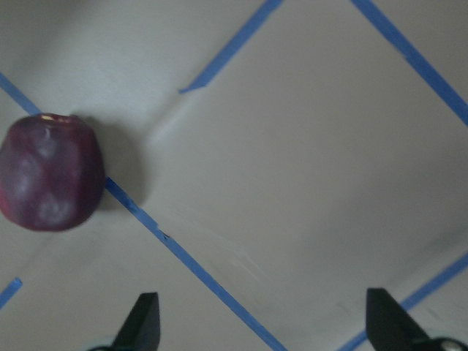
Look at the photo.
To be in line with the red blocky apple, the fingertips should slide 136 millimeters left.
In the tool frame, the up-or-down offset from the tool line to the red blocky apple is 49 millimeters up.
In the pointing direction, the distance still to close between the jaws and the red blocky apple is 76 millimeters.
